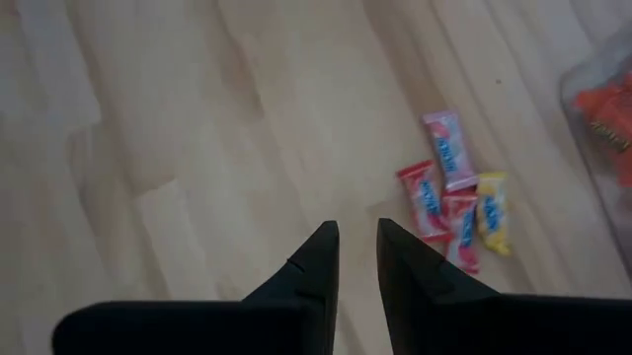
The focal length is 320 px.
Question: Measured from the camera's view, what's the offset of the pink-wrapped candy at (441, 121) from the yellow candy at (492, 200) in left/right, up/down and forward/back? Use centimeters. Count right and up and forward as positive. Format: JSON
Answer: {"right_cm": -3.1, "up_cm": 6.0, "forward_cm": 1.6}

Question: If the fingers spread to 3 centimetres, is the yellow candy at (492, 200) too wide for them? Format: JSON
Answer: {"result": false}

